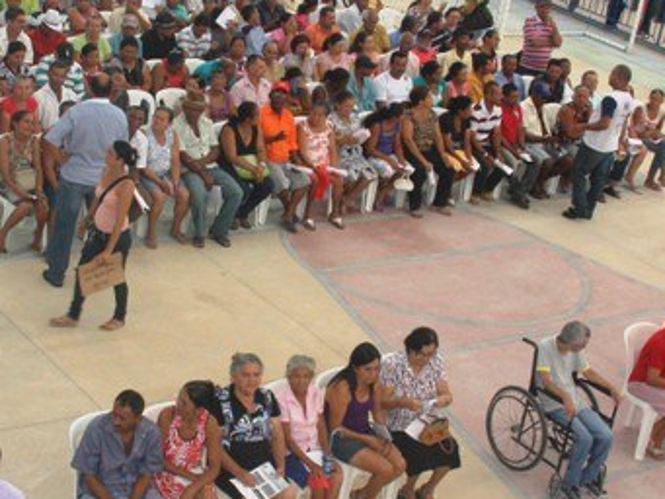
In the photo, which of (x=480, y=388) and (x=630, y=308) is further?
(x=630, y=308)

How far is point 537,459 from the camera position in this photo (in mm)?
9546

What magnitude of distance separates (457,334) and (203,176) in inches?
105

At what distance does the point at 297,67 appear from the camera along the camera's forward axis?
46.1 ft

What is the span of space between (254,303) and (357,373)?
10.5 feet

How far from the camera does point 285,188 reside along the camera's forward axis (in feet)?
42.0

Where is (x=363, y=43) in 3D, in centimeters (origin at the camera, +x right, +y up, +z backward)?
(35, 229, -1577)

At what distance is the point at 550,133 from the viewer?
15.2 metres

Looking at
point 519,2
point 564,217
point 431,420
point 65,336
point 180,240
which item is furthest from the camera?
point 519,2

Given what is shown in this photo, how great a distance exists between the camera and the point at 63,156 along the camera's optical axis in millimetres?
11089

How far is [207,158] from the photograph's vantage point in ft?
41.0

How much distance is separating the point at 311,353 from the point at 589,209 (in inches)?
200

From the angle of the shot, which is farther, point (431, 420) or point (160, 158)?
point (160, 158)

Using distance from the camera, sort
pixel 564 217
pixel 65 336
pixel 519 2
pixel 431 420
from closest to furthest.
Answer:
pixel 431 420 → pixel 65 336 → pixel 564 217 → pixel 519 2

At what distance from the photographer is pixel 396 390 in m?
8.68

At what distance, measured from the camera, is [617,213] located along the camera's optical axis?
1517cm

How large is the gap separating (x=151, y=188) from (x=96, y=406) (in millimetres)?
2772

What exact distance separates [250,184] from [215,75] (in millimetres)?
1170

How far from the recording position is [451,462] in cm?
886

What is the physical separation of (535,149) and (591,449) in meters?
6.18

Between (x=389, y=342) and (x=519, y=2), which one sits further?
(x=519, y=2)

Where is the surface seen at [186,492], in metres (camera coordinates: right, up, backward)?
(-0.80, -1.32, -7.63)

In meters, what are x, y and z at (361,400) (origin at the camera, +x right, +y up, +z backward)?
(0.18, -0.92, -8.51)
